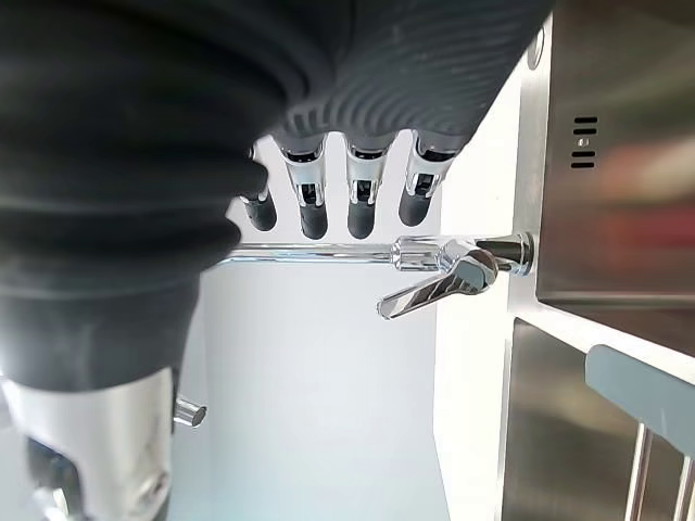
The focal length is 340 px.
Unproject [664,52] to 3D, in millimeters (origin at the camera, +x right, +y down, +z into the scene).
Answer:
(283, -194, 281)

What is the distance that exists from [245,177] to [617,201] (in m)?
0.369

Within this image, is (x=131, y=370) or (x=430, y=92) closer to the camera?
(x=131, y=370)

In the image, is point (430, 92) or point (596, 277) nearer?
point (430, 92)

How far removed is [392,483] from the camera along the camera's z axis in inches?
56.73

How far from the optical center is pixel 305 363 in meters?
1.465

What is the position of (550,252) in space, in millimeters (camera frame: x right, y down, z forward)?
(210, -26, 328)

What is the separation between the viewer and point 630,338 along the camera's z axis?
0.714 ft

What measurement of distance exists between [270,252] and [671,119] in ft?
1.359

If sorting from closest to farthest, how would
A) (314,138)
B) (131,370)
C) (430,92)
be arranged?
(131,370) → (430,92) → (314,138)

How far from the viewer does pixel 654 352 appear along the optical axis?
0.195 metres

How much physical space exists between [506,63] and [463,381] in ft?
2.339

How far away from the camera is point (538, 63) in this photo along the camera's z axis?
33.1 cm

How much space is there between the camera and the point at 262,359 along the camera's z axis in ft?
4.972

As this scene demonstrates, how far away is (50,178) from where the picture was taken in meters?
0.043

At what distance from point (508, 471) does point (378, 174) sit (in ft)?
1.349

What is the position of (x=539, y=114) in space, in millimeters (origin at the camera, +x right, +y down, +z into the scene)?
(202, -162, 332)

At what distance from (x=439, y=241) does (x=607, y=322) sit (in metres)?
0.171

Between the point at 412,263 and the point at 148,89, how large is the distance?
0.345 m

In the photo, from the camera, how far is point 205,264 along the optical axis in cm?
6.2

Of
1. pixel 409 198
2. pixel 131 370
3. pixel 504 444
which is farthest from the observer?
pixel 504 444

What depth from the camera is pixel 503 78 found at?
0.255 ft

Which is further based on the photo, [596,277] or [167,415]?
[596,277]
